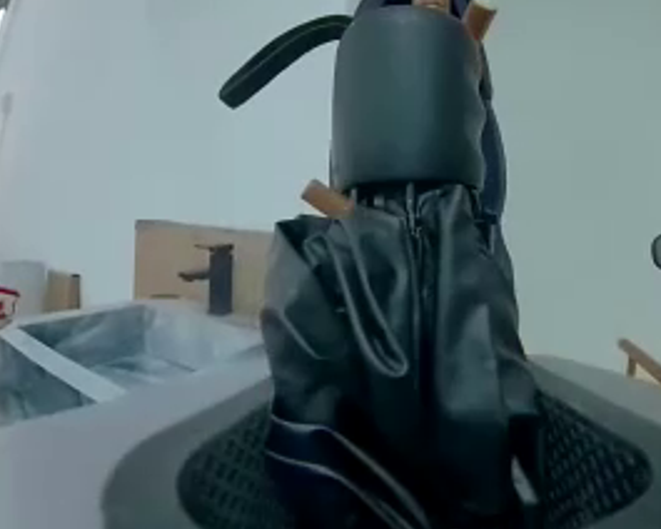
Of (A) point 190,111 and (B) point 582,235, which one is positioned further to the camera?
(A) point 190,111

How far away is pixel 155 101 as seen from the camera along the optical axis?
1218 mm

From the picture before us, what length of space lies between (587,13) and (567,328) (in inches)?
37.93

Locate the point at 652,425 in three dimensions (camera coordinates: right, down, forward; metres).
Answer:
(0.062, 0.037, 0.059)

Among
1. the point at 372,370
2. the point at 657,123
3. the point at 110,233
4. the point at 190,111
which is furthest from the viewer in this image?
the point at 110,233

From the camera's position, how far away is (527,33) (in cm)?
88.5

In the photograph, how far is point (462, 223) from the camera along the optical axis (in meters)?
0.090

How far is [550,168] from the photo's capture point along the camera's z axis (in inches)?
35.94

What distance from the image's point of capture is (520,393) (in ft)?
0.281

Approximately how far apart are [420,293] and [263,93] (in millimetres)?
1063

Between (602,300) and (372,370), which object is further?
(602,300)

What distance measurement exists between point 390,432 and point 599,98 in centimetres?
115.7

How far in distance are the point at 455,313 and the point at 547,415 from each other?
0.036 meters

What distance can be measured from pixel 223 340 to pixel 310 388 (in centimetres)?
88.5

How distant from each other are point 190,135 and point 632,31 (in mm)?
1422

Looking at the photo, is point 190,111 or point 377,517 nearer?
point 377,517

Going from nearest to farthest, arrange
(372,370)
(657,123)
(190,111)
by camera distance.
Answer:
(372,370)
(657,123)
(190,111)

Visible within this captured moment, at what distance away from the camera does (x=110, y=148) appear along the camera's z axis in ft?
4.390

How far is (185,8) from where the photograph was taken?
1.154 metres

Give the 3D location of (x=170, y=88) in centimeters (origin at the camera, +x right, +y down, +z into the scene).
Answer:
(-56.7, -57.0, 118.4)

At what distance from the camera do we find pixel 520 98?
92.3 cm

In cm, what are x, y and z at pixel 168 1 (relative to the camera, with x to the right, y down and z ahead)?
(-66.6, -95.0, 119.8)

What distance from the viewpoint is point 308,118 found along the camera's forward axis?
37.20 inches
